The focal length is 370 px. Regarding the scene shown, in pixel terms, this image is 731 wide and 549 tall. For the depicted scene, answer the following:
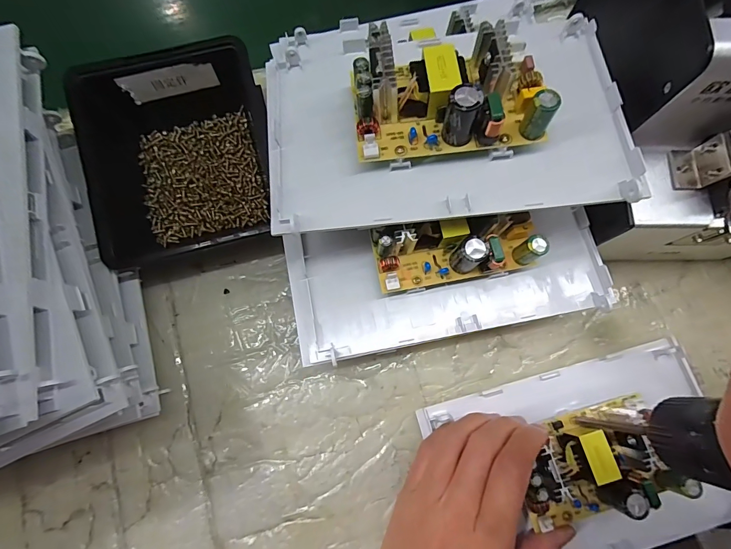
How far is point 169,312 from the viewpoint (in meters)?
0.277

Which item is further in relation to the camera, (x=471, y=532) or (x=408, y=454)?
(x=408, y=454)

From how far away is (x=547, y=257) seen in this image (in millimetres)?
252

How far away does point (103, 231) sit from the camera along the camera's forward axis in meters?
0.243

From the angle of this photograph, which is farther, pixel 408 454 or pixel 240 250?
pixel 240 250

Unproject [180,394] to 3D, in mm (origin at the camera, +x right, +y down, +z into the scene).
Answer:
(-130, 85, 263)

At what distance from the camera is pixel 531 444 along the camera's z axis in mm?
214

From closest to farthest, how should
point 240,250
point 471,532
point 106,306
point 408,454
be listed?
point 471,532 < point 106,306 < point 408,454 < point 240,250

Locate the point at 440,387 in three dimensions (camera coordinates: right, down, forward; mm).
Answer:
(54, 81, 268)

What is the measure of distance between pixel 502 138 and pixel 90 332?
234 millimetres

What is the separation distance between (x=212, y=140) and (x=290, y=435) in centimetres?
23.0

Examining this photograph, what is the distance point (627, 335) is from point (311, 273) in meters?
0.240

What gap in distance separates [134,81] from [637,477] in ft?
1.365

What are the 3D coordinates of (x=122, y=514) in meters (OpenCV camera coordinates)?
(-0.159, 0.157, 0.244)

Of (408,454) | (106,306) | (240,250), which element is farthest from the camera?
(240,250)

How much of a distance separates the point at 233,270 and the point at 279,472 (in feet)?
0.481

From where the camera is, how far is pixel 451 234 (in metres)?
0.219

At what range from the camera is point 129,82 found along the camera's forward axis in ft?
0.847

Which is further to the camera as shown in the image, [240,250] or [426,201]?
[240,250]

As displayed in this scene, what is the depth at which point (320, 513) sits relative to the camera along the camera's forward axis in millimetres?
246

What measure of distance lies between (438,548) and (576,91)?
0.877 ft

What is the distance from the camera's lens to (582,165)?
8.03 inches

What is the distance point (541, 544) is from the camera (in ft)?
0.736
